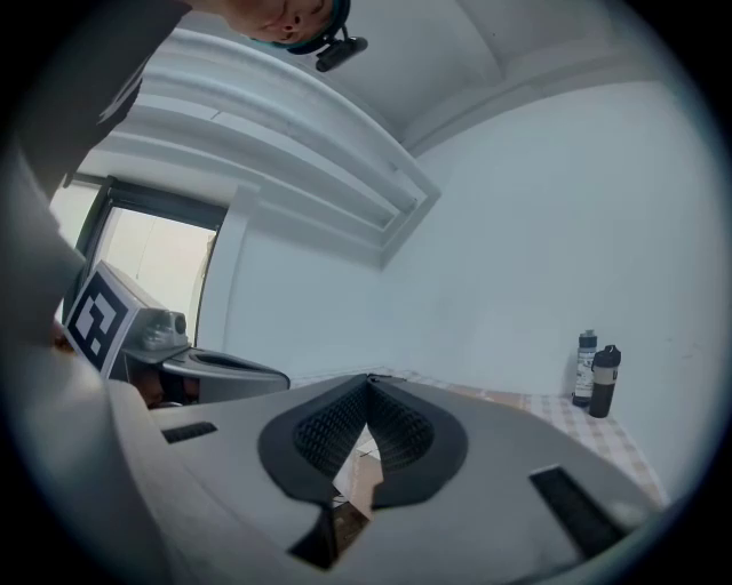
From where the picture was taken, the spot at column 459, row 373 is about 74.8 centimeters away.
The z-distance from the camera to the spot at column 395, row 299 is 116.0 centimeters.
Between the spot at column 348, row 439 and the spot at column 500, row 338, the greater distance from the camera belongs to the spot at column 500, row 338.
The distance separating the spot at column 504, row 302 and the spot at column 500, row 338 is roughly 16.6 centimeters.
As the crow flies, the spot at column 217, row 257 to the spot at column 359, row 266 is 83.4 centimeters.
